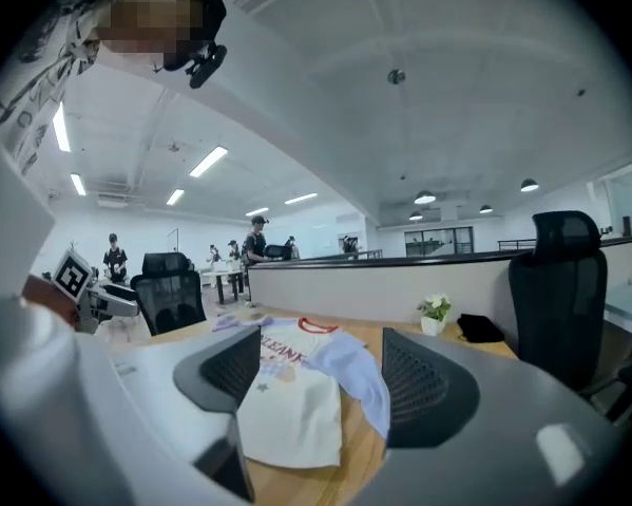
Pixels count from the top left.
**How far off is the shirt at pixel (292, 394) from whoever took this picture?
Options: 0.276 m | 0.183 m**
0.276 m

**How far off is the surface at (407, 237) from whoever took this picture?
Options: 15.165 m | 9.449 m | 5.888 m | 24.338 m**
5.888 m

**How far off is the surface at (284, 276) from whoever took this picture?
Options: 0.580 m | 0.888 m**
0.888 m

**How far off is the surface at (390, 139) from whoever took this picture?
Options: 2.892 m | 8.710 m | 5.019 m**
2.892 m

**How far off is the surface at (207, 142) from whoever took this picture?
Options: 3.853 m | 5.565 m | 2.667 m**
2.667 m

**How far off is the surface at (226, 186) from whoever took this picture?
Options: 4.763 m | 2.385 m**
4.763 m

